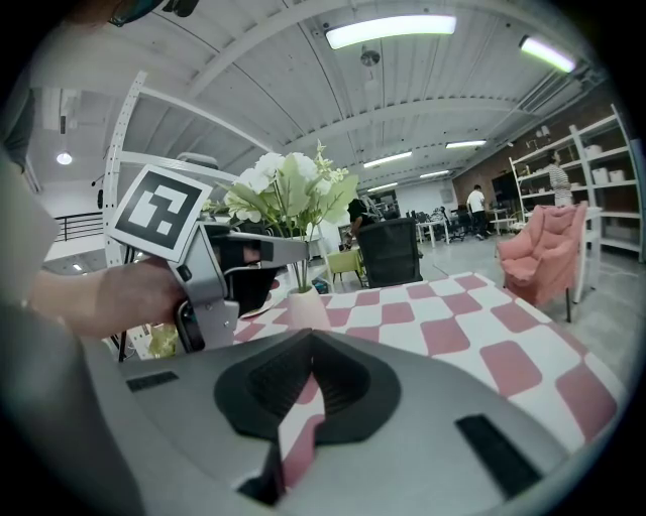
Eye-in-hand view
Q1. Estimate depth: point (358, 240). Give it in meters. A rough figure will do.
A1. 1.26

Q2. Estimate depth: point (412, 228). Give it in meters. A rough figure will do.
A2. 1.04

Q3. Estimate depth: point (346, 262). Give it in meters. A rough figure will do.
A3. 2.49

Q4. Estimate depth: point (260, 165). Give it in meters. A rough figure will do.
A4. 0.15

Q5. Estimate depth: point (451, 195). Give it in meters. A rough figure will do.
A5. 3.93

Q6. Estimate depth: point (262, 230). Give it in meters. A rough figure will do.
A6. 1.16

